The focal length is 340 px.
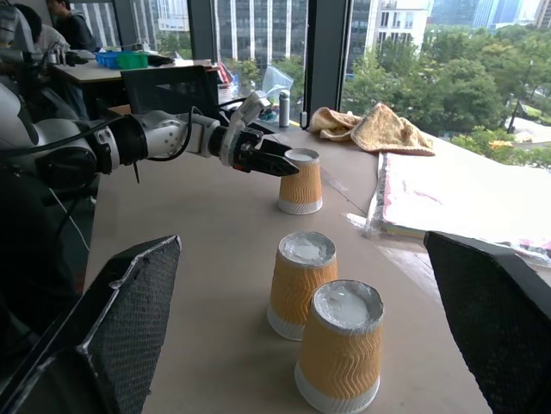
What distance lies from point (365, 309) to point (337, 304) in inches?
0.82

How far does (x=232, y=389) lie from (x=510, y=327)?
0.843 ft

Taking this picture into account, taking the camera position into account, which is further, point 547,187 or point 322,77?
point 322,77

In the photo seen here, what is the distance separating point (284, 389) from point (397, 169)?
1.485ft

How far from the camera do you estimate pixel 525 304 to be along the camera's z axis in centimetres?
6.3

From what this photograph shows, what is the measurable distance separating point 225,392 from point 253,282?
133mm

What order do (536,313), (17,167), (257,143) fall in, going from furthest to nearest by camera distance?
(257,143) > (17,167) > (536,313)

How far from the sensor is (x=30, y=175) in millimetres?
393

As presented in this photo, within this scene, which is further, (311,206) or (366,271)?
(311,206)

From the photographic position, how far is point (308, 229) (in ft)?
1.570

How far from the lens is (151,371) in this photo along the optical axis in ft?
0.258

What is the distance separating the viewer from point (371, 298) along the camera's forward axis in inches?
10.09

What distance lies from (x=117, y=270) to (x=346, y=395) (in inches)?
9.23

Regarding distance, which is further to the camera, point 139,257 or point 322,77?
point 322,77

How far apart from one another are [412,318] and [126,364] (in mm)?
331

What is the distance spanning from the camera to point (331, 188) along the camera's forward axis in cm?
58.5

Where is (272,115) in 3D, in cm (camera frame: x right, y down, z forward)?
(0.6, -25.7, 94.3)

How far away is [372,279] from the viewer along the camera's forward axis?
390 mm

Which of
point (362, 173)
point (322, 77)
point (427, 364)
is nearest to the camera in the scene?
point (427, 364)

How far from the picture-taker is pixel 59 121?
1.368ft

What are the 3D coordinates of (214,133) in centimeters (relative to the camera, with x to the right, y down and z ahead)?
(-8.3, -11.1, 50.8)

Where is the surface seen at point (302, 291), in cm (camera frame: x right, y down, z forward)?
(2.9, 7.5, 30.2)

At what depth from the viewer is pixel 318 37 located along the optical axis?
3.090 feet
